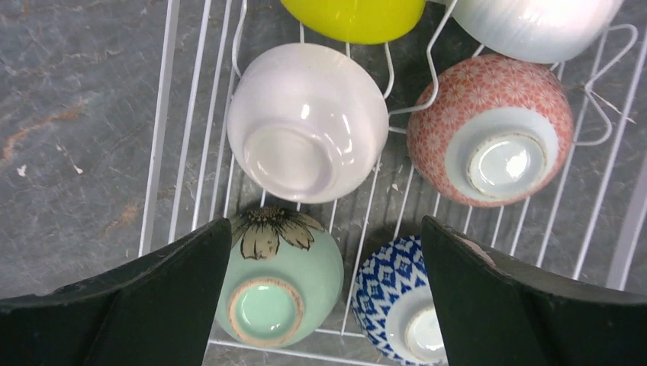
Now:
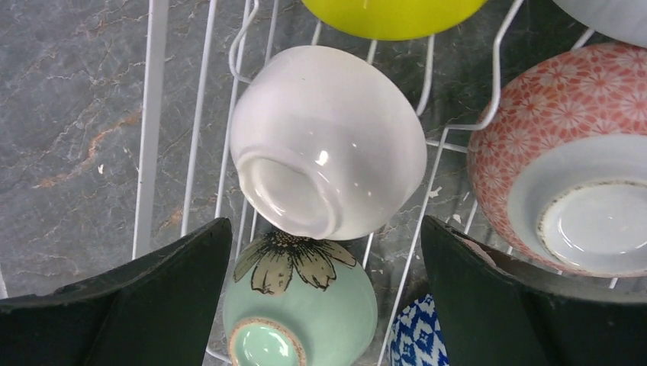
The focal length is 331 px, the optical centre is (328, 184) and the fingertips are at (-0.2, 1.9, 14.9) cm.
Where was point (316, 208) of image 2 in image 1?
[314, 172]
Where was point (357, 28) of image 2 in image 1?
[333, 32]
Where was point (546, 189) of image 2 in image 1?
[471, 144]
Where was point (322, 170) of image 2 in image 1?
[330, 137]
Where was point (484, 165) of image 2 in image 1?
[426, 134]
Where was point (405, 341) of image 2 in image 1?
[372, 284]
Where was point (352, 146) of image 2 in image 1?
[351, 119]
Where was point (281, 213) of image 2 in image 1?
[281, 182]
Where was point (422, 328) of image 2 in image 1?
[384, 270]
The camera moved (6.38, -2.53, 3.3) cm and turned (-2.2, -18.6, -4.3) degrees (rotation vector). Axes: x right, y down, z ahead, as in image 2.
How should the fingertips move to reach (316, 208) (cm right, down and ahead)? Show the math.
In image 1: (314, 172)
Lens distortion: small
With the camera's turn undone = (314, 172) rotated by (2.2, 18.6, 4.3) degrees = (426, 162)
Shift in x = 426 − 316 = 110 px
Pixels from centre = 426 − 328 = 98 px
Depth = (focal length × move right − pixels from centre × move ahead) / shift = (331 × 6.38 − 98 × 3.3) / 110 = (2111.78 − 323.4) / 110 = 1788.38 / 110 = 16.3 cm
Right of the camera = (x − centre x) × depth / focal length = (316 − 328) × 16.3 / 331 = -0.6 cm
Down from the camera = (y − centre y) × depth / focal length = (208 − 184) × 16.3 / 331 = 1.2 cm
From the fingertips = (right, down, depth) − fingertips = (-0.6, 1.2, 16.3) − (-0.2, 1.9, 14.9) = (-0.4, -0.7, 1.4) cm
Would closing now pinch that exact spot? maybe
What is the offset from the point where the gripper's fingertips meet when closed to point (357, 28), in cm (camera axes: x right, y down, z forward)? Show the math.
In image 1: (333, 32)
Lens distortion: small
With the camera's turn undone = (333, 32) rotated by (2.2, 18.6, 4.3) degrees = (459, 10)
Shift in x = 459 − 357 = 102 px
Pixels from centre = 459 − 328 = 131 px
Depth = (focal length × move right − pixels from centre × move ahead) / shift = (331 × 6.38 − 131 × 3.3) / 102 = (2111.78 − 432.3) / 102 = 1679.48 / 102 = 16.5 cm
Right of the camera = (x − centre x) × depth / focal length = (357 − 328) × 16.5 / 331 = 1.4 cm
Down from the camera = (y − centre y) × depth / focal length = (28 − 184) × 16.5 / 331 = -7.8 cm
From the fingertips = (right, down, depth) − fingertips = (1.4, -7.8, 16.5) − (-0.2, 1.9, 14.9) = (1.6, -9.7, 1.6) cm
Would closing now pinch that exact spot? no
